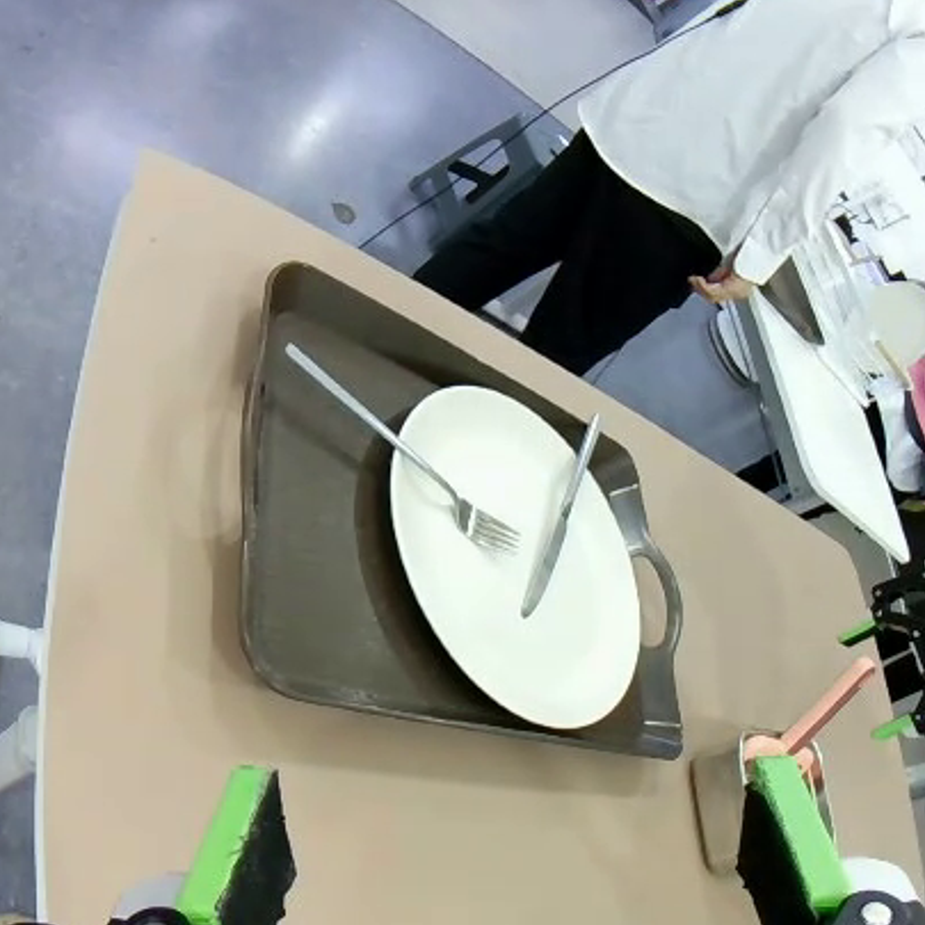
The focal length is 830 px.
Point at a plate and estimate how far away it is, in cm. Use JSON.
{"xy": [558, 665], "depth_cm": 56.8}
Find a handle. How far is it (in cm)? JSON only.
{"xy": [325, 380], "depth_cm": 48.5}
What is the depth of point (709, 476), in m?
0.929
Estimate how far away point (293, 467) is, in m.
0.475
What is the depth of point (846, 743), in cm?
97.5
